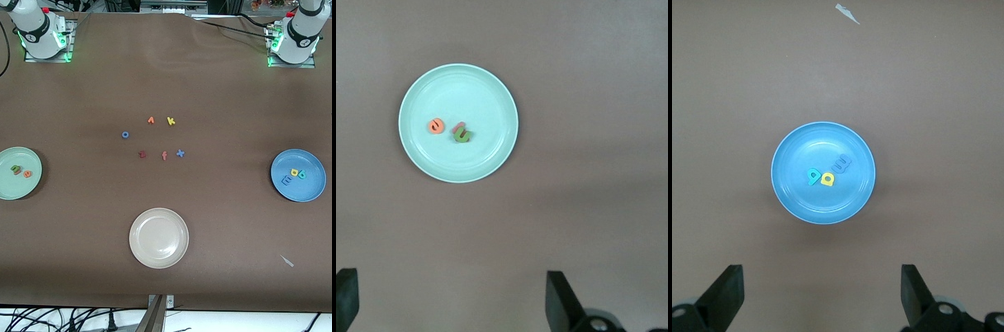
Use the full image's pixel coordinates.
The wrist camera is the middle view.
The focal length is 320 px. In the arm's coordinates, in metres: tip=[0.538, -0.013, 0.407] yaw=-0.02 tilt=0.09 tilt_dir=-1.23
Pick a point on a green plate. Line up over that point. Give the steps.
Green plate: at (482, 110)
Going straight down, the gripper lands at: (459, 148)
Error right in the picture ≈ 0.040 m
Error up in the picture ≈ 0.067 m
Picture right, in the arm's axes = (cos(yaw), sin(yaw)) = (cos(-0.02), sin(-0.02)) = (1.000, -0.020)
Picture up, in the arm's axes = (-sin(yaw), cos(yaw)) = (0.020, 1.000)
Move = error right × picture right + error up × picture up = 0.040 × (1.000, -0.020) + 0.067 × (0.020, 1.000) = (0.041, 0.066) m
Target = tip + move = (0.538, -0.013) + (0.041, 0.066) = (0.579, 0.053) m
Length of the move = √(0.041² + 0.066²) = 0.078 m
Lined up to begin with (within 0.02 m)? 0.078 ≥ 0.02, so no
